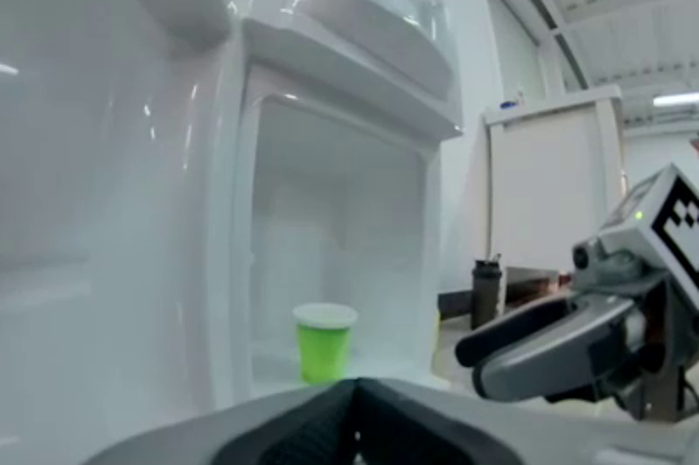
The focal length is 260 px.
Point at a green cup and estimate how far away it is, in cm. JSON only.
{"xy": [325, 343], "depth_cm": 25.8}
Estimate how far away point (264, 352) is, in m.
0.347
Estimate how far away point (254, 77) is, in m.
0.184
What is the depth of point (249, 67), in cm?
18.0
